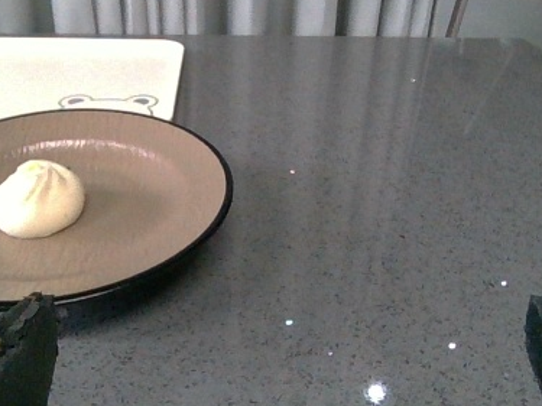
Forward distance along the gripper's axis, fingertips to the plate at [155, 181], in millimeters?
280 mm or so.
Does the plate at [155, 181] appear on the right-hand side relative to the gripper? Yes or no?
no
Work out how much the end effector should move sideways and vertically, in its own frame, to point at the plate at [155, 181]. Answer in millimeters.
Move the gripper 63 mm left and 136 mm down.
